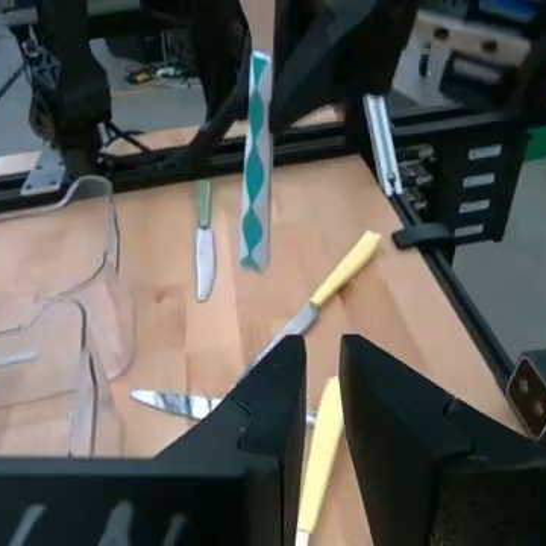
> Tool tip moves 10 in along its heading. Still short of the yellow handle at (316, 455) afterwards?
no
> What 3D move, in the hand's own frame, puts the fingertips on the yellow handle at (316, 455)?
The fingertips will meet the yellow handle at (316, 455) after a gripper-frame move of 15 mm to the right, 167 mm down and 170 mm forward.
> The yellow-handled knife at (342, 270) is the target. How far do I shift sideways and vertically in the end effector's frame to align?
It's 51 mm to the right and 100 mm down.
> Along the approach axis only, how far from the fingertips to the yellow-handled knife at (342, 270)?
Approx. 350 mm.
